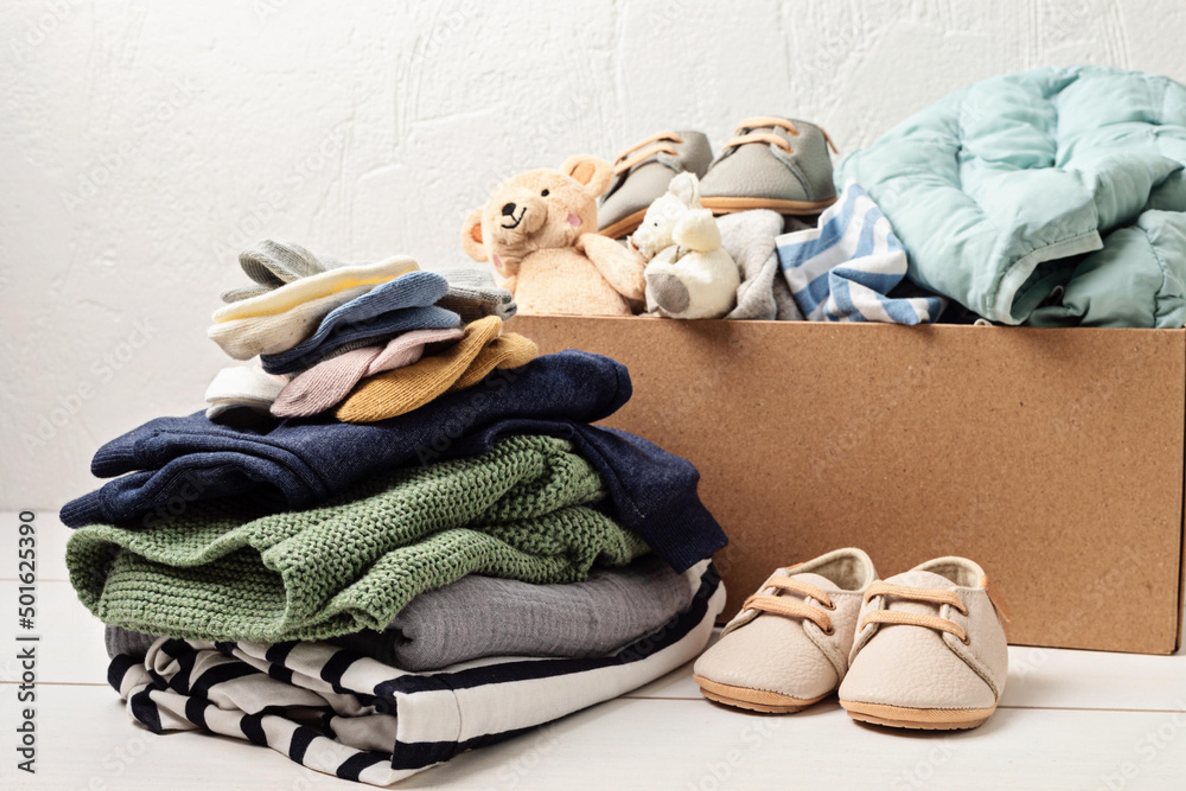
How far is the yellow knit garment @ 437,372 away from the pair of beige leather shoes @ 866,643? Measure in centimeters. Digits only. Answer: 23.8
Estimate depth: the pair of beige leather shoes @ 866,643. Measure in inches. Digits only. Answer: 26.9
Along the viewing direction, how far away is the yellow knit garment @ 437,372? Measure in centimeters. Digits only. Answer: 66.5
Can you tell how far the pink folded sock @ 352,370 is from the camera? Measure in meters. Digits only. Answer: 0.653
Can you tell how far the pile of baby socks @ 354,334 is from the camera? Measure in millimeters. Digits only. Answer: 663
